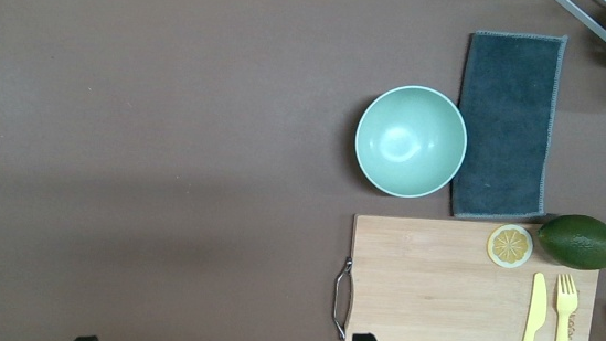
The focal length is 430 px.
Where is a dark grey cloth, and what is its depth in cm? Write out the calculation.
Location: (511, 73)
Edge pixels: (493, 217), (518, 34)
Apparent span = sqrt((518 - 493)^2 + (217 - 34)^2) = 185 px
Actual span ≈ 23.7 cm
Distance from the camera = focal length * actual span / apparent span = 430 * 23.7 / 185 = 55.1 cm
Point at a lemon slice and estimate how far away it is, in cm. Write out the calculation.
Location: (509, 245)
Edge pixels: (487, 246), (532, 246)
Apparent span = 532 - 487 = 45 px
Actual span ≈ 5.9 cm
Distance from the camera = focal length * actual span / apparent span = 430 * 5.9 / 45 = 56.4 cm
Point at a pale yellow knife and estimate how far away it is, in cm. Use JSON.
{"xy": [538, 302], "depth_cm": 56.8}
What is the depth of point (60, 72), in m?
0.560
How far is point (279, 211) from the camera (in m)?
0.573
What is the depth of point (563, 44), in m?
0.539
